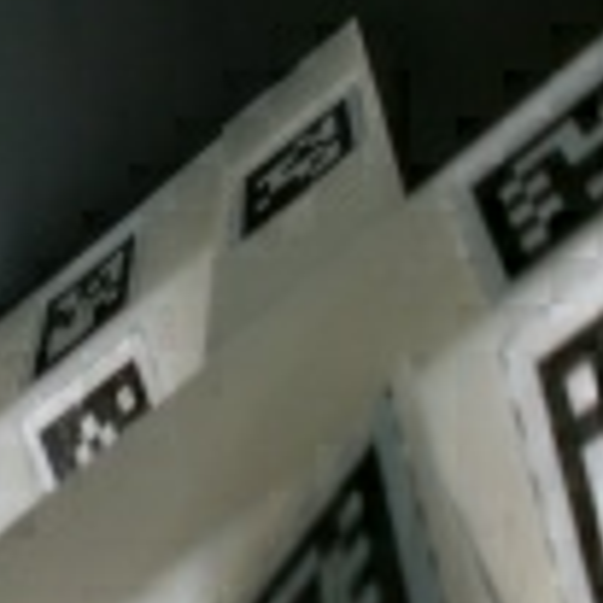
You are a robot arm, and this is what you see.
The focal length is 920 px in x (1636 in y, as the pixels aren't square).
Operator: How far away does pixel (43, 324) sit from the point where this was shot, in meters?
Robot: 0.177 meters.
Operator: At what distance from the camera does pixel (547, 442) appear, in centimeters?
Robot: 9.2 centimeters.
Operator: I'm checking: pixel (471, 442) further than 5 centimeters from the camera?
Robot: Yes.
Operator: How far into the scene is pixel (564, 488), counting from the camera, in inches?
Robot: 3.7 inches.
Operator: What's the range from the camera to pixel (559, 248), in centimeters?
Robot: 9.1 centimeters.
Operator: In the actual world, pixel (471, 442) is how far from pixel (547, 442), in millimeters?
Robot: 8 millimeters.
